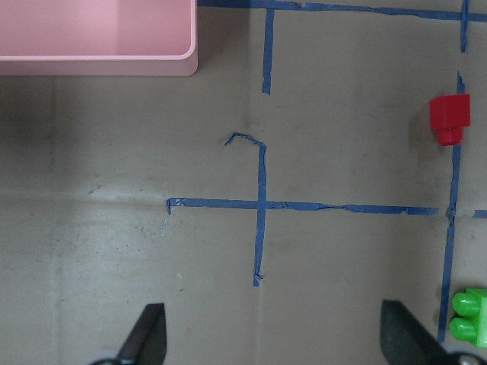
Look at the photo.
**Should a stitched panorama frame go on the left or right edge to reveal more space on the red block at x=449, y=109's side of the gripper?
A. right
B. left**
A. right

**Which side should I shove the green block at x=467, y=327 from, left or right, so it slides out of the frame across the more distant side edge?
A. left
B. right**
B. right

